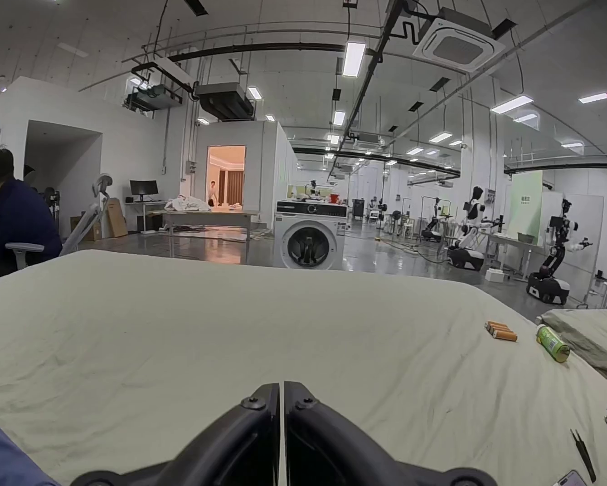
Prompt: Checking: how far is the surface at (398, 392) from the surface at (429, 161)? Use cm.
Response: 902.1 cm

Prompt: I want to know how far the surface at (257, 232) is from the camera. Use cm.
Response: 632.3 cm

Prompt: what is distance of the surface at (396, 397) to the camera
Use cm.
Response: 32.9 cm

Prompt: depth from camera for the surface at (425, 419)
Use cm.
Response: 28.0 cm

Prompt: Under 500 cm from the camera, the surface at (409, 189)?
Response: no

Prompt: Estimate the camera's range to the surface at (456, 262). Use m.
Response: 4.217 m

